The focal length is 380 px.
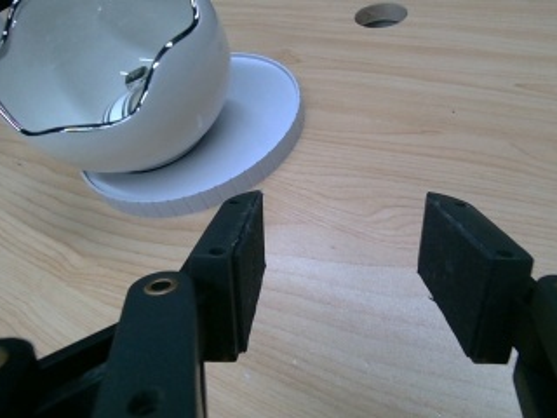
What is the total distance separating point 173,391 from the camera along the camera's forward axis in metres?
0.050

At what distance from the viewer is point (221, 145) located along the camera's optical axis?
0.841 feet

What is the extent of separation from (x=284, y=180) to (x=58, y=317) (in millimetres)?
149

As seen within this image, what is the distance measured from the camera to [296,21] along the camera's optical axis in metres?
0.376

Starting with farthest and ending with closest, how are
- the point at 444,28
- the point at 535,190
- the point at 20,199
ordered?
1. the point at 444,28
2. the point at 20,199
3. the point at 535,190

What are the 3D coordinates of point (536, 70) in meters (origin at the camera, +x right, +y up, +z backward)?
(0.189, 0.101, -0.258)

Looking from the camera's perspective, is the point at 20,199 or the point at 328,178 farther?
the point at 20,199

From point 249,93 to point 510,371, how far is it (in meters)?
0.240

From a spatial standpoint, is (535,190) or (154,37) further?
(154,37)

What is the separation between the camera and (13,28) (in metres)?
0.244

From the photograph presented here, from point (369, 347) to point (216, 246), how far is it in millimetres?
118

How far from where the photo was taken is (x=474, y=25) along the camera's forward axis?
310mm

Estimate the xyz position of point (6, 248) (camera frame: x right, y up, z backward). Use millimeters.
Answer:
(-176, -26, -262)

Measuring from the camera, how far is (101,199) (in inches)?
10.66

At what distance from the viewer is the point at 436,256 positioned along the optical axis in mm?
92

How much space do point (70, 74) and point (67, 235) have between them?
11.0 centimetres

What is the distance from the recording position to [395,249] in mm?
195

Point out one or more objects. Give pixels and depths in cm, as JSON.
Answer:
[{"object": "white bowl", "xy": [108, 89], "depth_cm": 28.0}]
